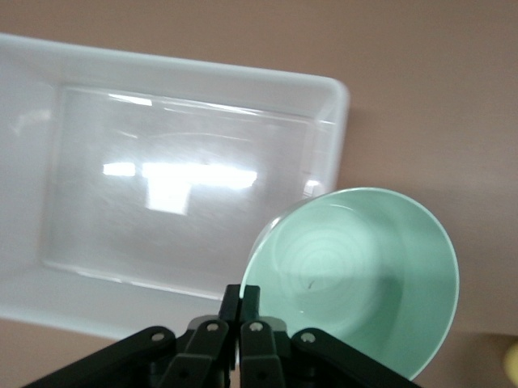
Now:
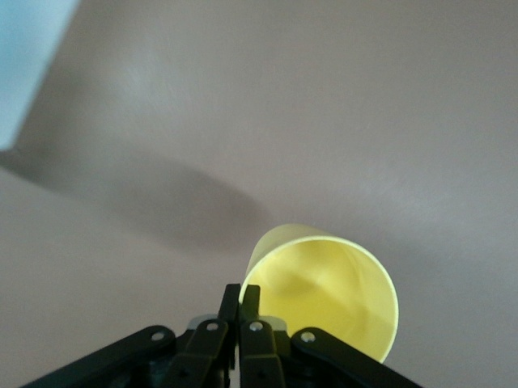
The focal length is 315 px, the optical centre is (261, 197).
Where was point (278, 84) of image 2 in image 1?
[478, 189]
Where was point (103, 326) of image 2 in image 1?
out of view
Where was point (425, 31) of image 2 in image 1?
out of view
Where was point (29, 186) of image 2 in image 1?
hidden
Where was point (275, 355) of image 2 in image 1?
on the gripper
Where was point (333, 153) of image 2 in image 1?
out of view
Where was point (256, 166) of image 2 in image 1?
[483, 257]
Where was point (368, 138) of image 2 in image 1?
out of view
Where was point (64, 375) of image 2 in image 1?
on the gripper
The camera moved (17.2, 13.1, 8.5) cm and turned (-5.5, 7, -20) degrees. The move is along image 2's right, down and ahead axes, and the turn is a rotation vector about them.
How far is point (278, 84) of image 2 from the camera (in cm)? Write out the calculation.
Match in image 1: (478, 189)
Lens distortion: small
With the camera's turn undone = (478, 189) rotated by (5.5, -7, 20) degrees = (421, 224)
Parallax in x = 421 - 278 = 143 px
Pixels from centre = 421 - 261 = 160 px
Depth = (focal length * move right - pixels from centre * move ahead) / parallax = (315 * 17.2 - 160 * 8.5) / 143 = (5418 - 1360) / 143 = 4058 / 143 = 28.4 cm
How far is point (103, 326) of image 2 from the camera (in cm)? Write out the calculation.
Match in image 1: out of view, so can't triangulate
Estimated depth: about 29.7 cm
